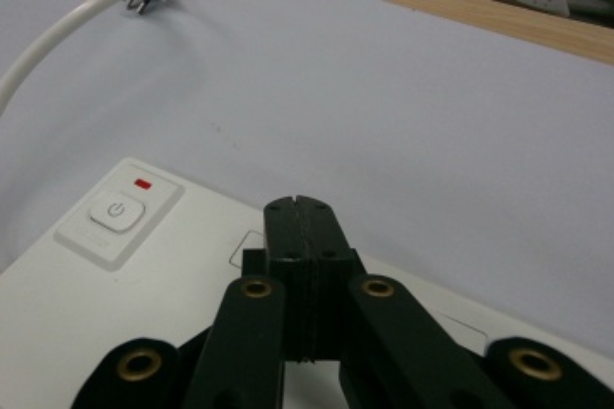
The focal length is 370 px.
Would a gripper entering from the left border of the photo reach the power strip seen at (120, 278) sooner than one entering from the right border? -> yes
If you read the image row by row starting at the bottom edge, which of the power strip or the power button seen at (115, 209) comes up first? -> the power strip
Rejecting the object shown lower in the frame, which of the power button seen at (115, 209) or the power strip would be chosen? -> the power button
